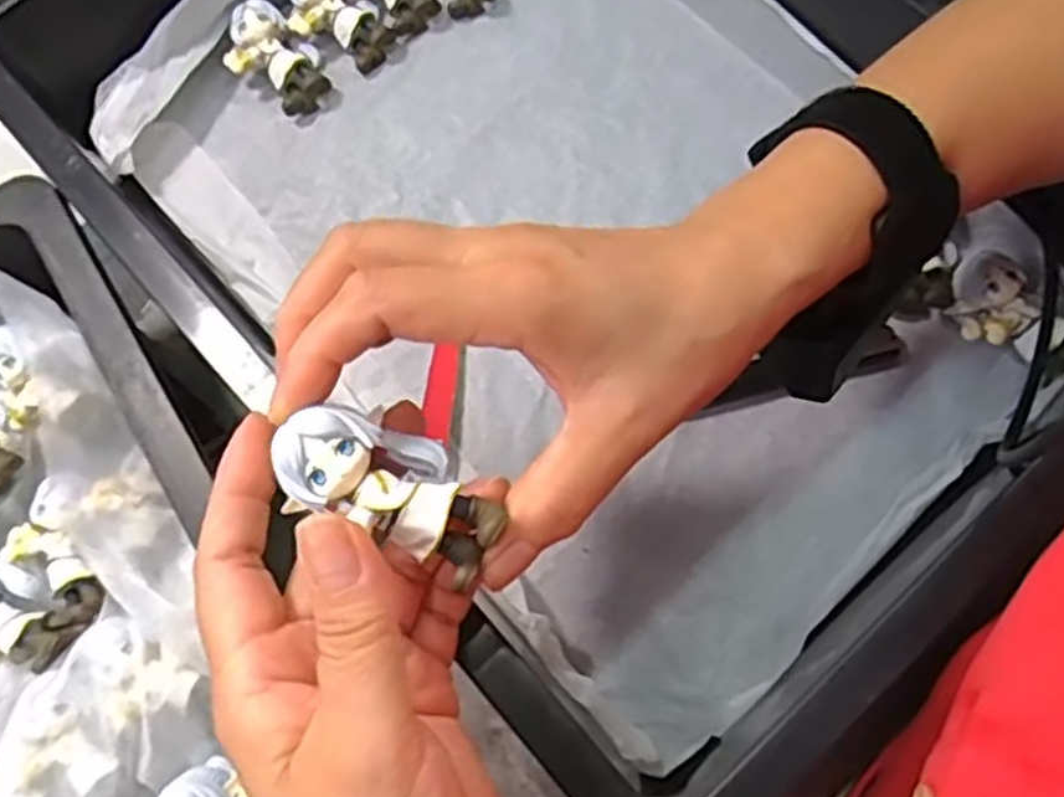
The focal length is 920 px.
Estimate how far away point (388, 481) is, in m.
0.23
